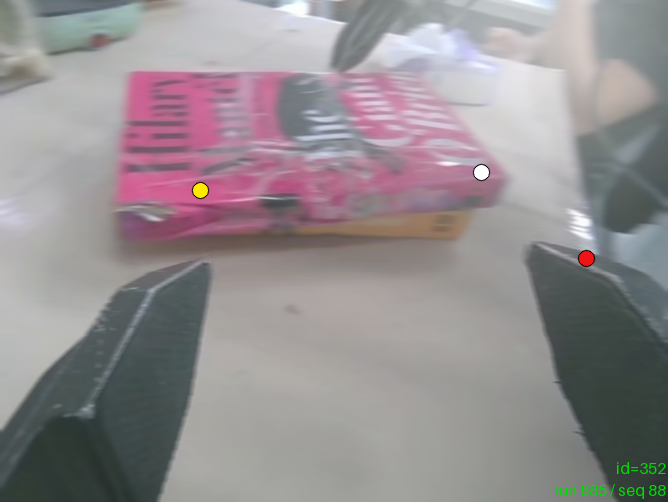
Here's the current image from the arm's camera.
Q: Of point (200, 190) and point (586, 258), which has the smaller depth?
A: point (586, 258)
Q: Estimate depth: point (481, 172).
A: 28.4 cm
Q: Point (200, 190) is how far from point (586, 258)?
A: 20.6 cm
